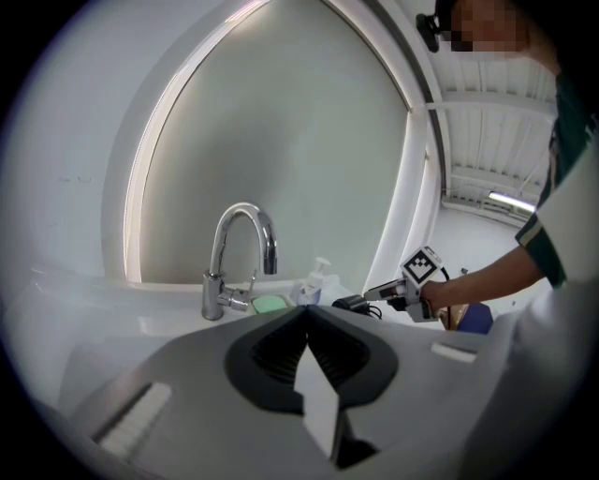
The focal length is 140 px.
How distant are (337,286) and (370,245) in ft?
2.072

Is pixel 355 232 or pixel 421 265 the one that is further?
pixel 355 232

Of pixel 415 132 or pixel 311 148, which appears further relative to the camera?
pixel 415 132

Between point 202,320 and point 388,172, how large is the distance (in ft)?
4.474

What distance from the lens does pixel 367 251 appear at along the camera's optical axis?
1.050 meters

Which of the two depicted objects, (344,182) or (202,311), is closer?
(202,311)

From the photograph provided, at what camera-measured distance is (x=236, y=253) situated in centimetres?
45.4

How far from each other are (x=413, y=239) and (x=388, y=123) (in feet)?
5.230

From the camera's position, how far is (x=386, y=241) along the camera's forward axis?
115.1 cm

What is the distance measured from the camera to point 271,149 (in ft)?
1.410

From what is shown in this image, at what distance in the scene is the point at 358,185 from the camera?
29.91 inches

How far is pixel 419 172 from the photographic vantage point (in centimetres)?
99.5

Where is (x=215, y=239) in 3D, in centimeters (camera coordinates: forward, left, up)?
(21.9, 14.3, 0.0)

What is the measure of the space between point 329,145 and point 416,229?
1941 millimetres

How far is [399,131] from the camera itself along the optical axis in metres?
0.950

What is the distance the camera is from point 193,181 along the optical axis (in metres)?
0.325

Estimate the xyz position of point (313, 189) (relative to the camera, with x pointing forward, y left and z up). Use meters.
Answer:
(0.579, -0.055, 0.211)

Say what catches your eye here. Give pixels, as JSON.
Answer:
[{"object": "dryer", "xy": [350, 304]}]
